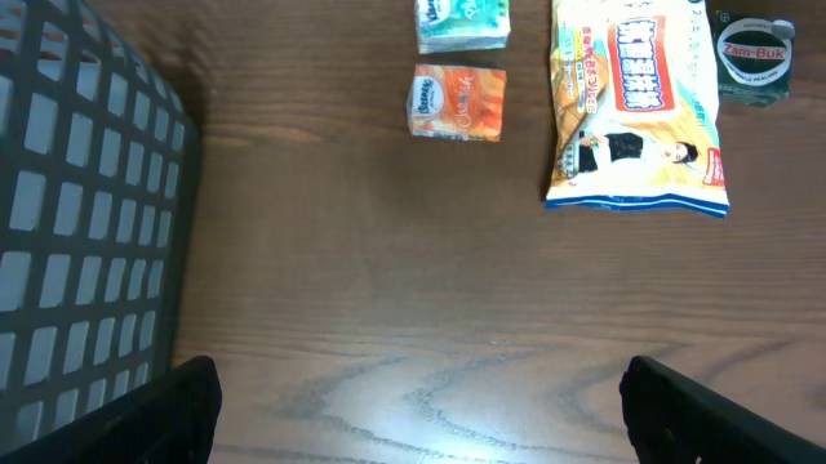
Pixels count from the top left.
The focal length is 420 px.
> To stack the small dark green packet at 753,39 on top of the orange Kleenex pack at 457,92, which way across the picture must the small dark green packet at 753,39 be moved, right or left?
left
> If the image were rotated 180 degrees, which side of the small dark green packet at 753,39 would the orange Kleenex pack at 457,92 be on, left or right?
right
